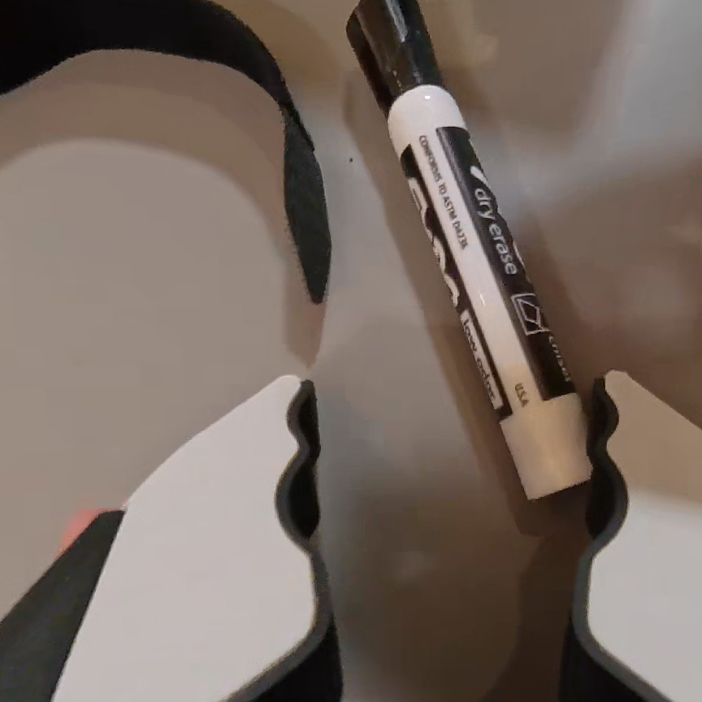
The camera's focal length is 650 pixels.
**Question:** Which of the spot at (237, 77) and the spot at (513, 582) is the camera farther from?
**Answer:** spot at (237, 77)

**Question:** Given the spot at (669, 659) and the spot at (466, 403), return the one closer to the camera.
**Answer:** spot at (669, 659)

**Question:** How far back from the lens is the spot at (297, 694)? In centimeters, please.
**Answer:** 6.9

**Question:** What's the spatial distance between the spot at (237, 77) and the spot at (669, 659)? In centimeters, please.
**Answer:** 16.2

